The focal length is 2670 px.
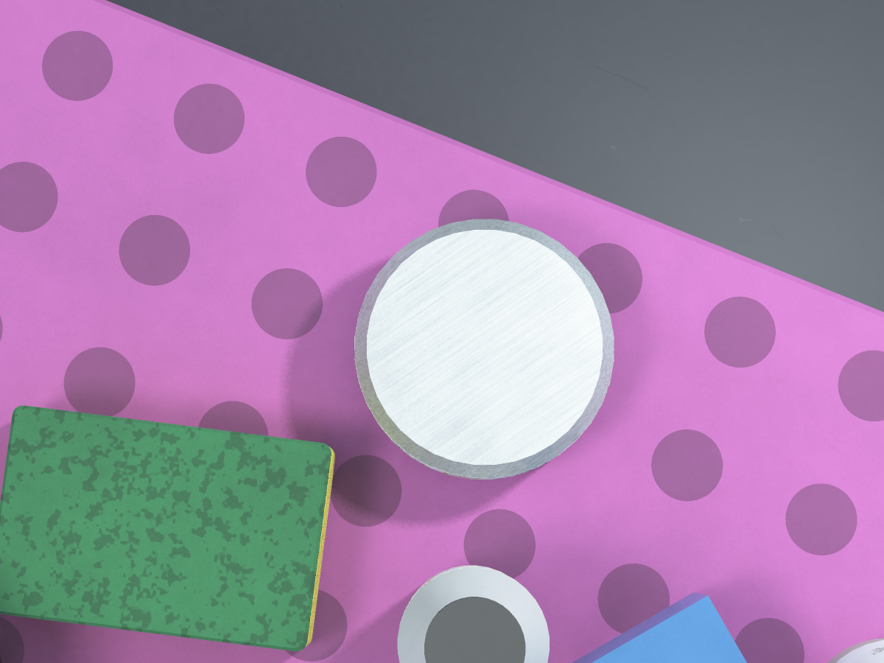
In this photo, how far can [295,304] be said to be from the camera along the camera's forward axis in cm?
90.5

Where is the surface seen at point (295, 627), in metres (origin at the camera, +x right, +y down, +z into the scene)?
(-0.047, 0.095, 0.858)

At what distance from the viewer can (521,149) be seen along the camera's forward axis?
1707 mm

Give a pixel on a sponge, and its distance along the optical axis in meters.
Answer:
(163,527), 0.860 meters

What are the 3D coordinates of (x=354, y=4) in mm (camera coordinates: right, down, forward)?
(-56, -210, 1714)

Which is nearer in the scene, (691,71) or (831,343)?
(831,343)

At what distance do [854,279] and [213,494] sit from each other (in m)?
0.909

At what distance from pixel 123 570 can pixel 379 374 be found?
104 millimetres

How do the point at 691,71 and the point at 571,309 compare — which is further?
the point at 691,71

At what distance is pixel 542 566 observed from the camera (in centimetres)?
89.8

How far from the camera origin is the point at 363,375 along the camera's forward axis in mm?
870

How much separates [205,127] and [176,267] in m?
0.049

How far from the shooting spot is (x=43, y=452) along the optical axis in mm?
862

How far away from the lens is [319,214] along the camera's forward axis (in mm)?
907

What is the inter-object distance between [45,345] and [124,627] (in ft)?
0.349

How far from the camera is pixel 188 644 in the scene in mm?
896

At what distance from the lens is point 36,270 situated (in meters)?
0.905
